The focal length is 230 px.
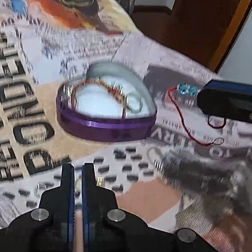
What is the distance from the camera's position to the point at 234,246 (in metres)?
0.142

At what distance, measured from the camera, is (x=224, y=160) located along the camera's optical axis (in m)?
0.214

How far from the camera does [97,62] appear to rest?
0.830ft

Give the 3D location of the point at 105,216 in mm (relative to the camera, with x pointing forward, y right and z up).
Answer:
(82, -7, -35)

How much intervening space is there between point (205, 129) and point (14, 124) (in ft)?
0.686

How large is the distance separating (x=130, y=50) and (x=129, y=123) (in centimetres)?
17.9

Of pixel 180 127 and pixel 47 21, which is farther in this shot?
pixel 47 21

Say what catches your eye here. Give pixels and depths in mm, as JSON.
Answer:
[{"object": "purple heart-shaped tin", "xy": [108, 124], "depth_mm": 204}]

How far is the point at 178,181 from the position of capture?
0.662 feet

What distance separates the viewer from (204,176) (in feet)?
0.662

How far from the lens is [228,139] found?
24.4 cm

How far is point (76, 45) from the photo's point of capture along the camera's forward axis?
0.992ft

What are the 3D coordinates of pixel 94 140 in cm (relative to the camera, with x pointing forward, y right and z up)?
(21.8, -3.0, -1.4)

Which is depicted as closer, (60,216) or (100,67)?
(60,216)

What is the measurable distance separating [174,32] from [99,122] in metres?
1.928

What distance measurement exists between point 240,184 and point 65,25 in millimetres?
528

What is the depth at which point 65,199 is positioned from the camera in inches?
3.50

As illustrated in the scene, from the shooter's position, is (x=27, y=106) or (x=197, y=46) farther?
(x=197, y=46)
